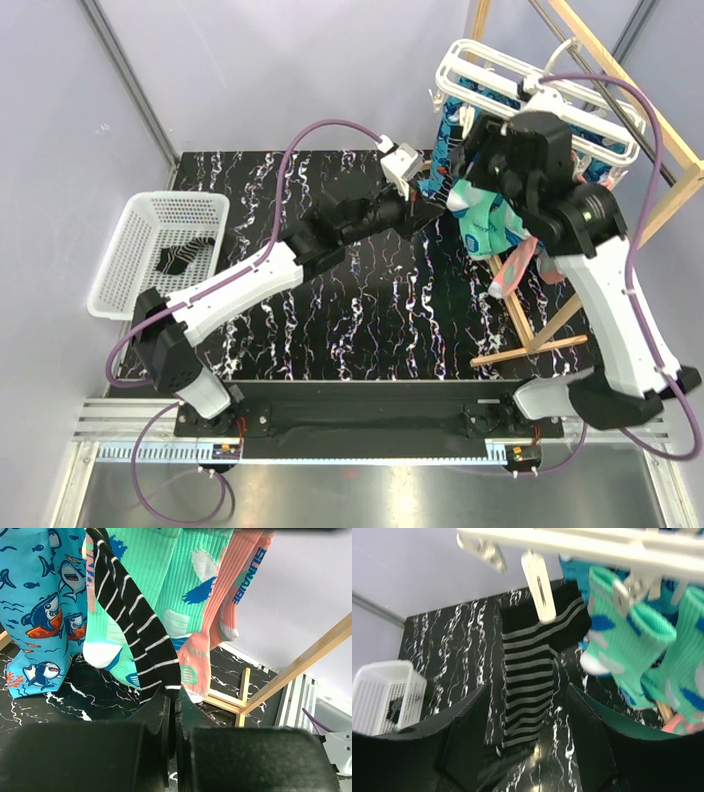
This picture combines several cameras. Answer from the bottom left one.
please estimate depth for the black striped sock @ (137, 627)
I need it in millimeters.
133 millimeters

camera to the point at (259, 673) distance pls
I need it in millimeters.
637 millimeters

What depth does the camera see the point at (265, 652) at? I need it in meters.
0.689 meters

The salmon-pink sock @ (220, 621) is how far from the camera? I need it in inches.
14.5 inches

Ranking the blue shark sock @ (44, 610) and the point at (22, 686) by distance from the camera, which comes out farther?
the point at (22, 686)

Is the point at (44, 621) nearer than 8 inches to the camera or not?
no

